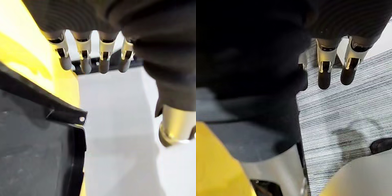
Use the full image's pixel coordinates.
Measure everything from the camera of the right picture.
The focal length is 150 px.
- How far into the scene is point (324, 59), counting from the camera? Answer in mm. Answer in JSON.
- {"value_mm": 144}
- Please report the distance between the lens and the grey floor located at (384, 100). Answer in mm. Answer in JSON.
- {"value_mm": 481}
- Point (375, 181) and point (364, 102): which one is nearer to the camera? Answer in JSON.
- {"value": "point (375, 181)"}
